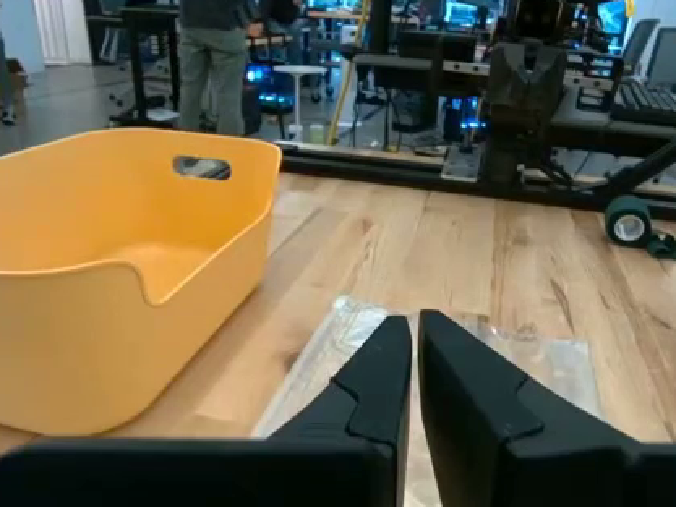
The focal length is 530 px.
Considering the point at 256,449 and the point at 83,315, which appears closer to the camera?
the point at 256,449

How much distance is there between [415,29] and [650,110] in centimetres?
51.2

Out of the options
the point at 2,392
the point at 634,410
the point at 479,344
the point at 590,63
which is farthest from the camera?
the point at 590,63

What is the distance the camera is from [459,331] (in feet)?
0.306

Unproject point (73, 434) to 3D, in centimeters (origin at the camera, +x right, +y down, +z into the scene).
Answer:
(-15.4, 10.6, 31.5)

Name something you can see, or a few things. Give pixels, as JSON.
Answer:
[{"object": "clear plastic bag", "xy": [568, 373]}]

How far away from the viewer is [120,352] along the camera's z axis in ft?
0.961

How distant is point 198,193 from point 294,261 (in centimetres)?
11.4

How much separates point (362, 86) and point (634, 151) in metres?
0.622

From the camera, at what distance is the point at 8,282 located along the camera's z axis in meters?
0.251

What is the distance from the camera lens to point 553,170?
747mm

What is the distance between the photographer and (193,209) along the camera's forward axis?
1.684 ft

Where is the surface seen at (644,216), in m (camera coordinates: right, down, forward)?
(0.350, -0.043, 0.579)

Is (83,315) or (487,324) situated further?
(487,324)

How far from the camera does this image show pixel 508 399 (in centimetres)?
6.7

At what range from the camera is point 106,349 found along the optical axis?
285 mm

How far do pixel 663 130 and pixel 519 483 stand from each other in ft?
3.629

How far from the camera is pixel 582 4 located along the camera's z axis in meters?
0.581
